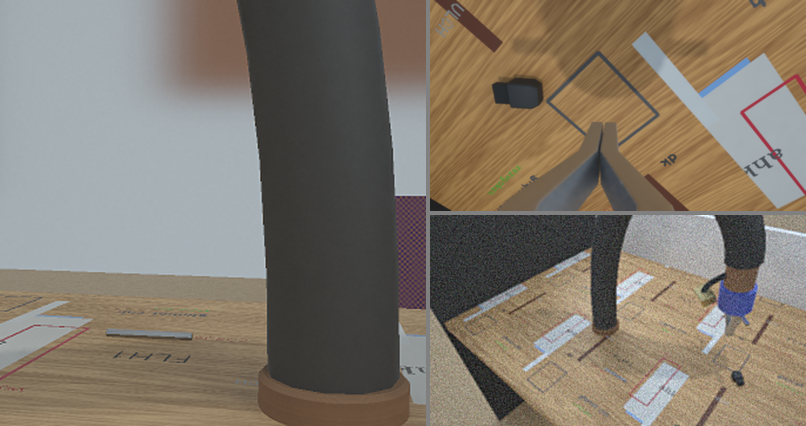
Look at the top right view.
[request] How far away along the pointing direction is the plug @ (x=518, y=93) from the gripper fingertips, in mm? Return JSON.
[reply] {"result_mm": 66}
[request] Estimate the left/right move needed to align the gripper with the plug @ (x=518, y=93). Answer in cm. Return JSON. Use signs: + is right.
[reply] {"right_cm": -7.8}
